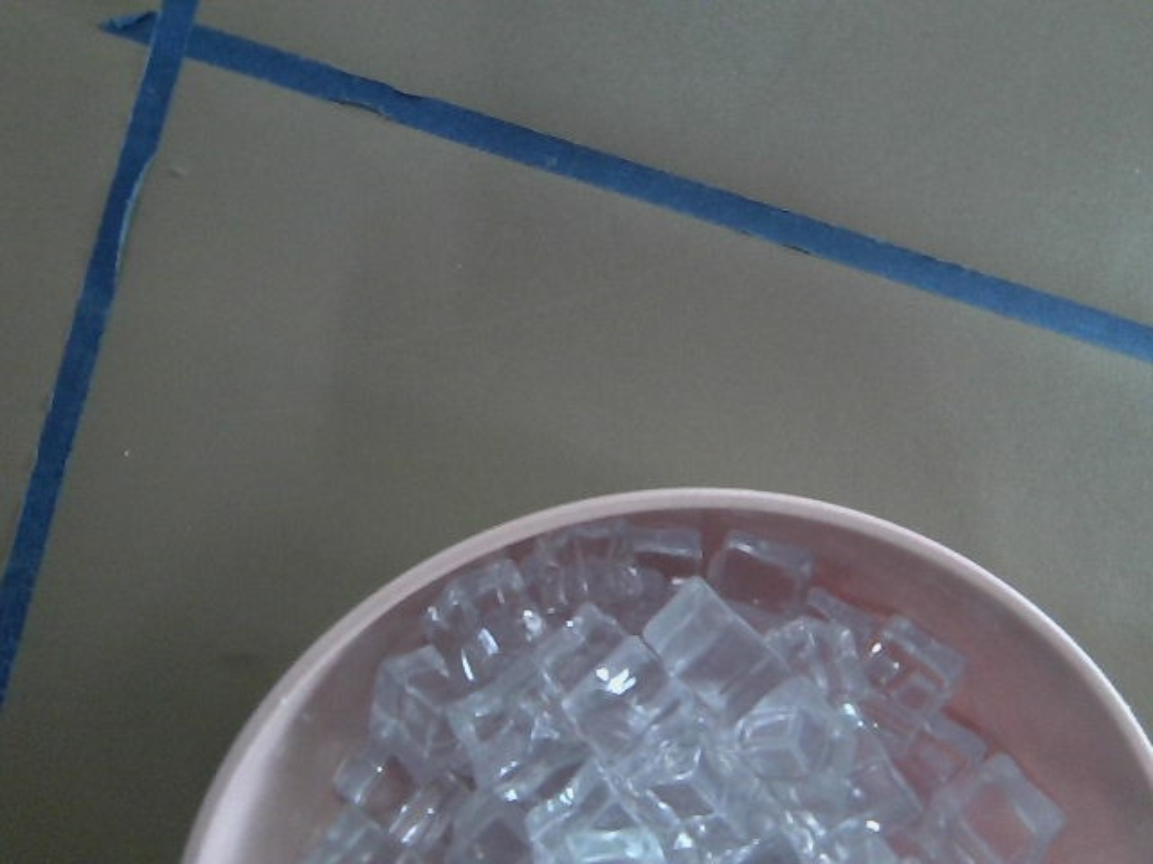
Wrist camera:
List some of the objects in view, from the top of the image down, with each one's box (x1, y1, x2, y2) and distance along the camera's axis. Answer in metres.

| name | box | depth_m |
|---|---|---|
| pink bowl | [184, 490, 1153, 864] | 0.181 |
| clear plastic ice cube | [627, 526, 703, 580] | 0.209 |
| clear plastic ice cube | [706, 529, 814, 616] | 0.212 |
| clear plastic ice cube | [423, 558, 548, 684] | 0.200 |
| clear plastic ice cube | [643, 578, 787, 724] | 0.189 |
| clear plastic ice cube | [805, 585, 879, 652] | 0.209 |
| clear plastic ice cube | [531, 603, 627, 695] | 0.190 |
| clear plastic ice cube | [865, 616, 966, 718] | 0.208 |
| clear plastic ice cube | [766, 616, 870, 698] | 0.195 |
| clear plastic ice cube | [562, 637, 697, 760] | 0.183 |
| clear plastic ice cube | [369, 646, 461, 783] | 0.201 |
| clear plastic ice cube | [449, 657, 587, 801] | 0.192 |
| clear plastic ice cube | [735, 677, 854, 781] | 0.186 |
| clear plastic ice cube | [895, 713, 987, 801] | 0.206 |
| clear plastic ice cube | [333, 738, 416, 821] | 0.212 |
| clear plastic ice cube | [924, 754, 1065, 864] | 0.198 |
| clear plastic ice cube | [526, 760, 665, 864] | 0.184 |
| clear plastic ice cube | [384, 774, 468, 853] | 0.206 |

